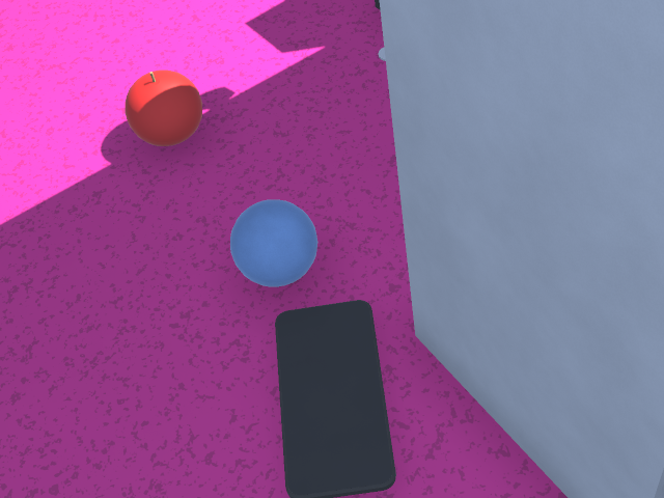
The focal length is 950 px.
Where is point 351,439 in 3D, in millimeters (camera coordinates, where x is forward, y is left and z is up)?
(638, -13, -128)

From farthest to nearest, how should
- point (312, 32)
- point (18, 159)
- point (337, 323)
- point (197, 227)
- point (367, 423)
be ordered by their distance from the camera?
1. point (312, 32)
2. point (18, 159)
3. point (197, 227)
4. point (337, 323)
5. point (367, 423)

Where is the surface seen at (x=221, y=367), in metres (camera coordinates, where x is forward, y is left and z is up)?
(0.697, 0.081, -0.088)

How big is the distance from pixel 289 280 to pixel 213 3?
39.7 centimetres

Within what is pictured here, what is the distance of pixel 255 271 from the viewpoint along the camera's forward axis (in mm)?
699

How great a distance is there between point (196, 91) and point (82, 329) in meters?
0.234

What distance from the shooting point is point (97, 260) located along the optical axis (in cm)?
77.8

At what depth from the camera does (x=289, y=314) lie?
0.709 metres

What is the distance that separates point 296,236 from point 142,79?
0.232m

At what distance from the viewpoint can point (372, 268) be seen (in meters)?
0.736

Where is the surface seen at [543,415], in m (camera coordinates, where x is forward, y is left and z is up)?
(0.564, -0.126, -0.099)

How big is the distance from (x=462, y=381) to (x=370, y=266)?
0.128 metres

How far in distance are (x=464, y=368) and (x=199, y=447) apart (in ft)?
0.627

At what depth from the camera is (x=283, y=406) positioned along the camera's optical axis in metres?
0.660

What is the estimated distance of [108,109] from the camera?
0.895 metres

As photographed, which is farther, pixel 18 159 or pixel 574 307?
pixel 18 159

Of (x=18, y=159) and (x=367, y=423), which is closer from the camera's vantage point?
(x=367, y=423)

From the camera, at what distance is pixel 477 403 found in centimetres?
65.2

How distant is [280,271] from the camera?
696mm

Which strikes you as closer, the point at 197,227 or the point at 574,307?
the point at 574,307

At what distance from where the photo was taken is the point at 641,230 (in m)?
0.375

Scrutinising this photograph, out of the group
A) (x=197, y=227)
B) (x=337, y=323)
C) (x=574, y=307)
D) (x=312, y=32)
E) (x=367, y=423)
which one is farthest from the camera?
(x=312, y=32)

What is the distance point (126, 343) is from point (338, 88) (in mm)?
313
